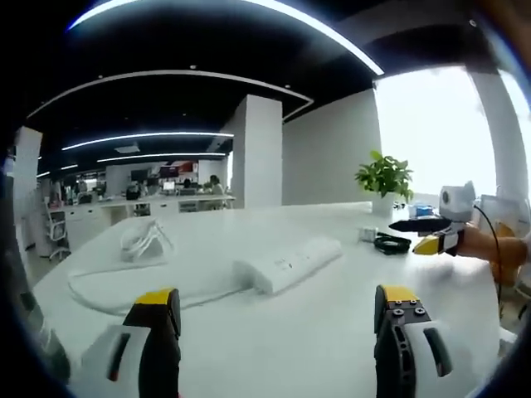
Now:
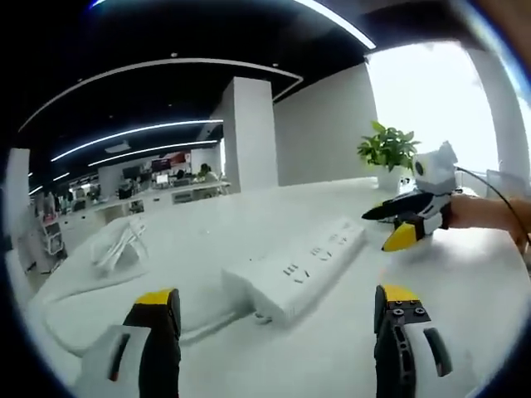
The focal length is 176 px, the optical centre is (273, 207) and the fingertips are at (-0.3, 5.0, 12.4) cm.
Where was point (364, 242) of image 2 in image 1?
[338, 255]
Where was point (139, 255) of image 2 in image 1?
[164, 248]
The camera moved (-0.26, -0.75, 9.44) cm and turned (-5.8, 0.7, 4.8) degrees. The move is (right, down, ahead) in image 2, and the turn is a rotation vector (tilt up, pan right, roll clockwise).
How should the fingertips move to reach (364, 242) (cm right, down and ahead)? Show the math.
Match in image 1: (338, 255)
Lens distortion: too large to triangulate
Depth by eye ≈ 24.8 cm
Right of the camera ≈ 14.4 cm
Down from the camera ≈ 5.6 cm
Offset = (right, down, depth) - fingertips = (14.4, 5.6, 24.8) - (-0.3, 5.0, 12.4) = (14.7, 0.6, 12.4) cm
Between the fingers? no
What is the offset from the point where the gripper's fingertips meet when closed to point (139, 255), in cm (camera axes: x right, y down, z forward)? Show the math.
Match in image 1: (164, 248)
Lens distortion: too large to triangulate
Depth by eye ≈ 22.4 cm
Right of the camera ≈ -22.6 cm
Down from the camera ≈ 8.2 cm
Offset = (right, down, depth) - fingertips = (-22.6, 8.2, 22.4) - (-0.3, 5.0, 12.4) = (-22.3, 3.2, 10.0) cm
Between the fingers? no
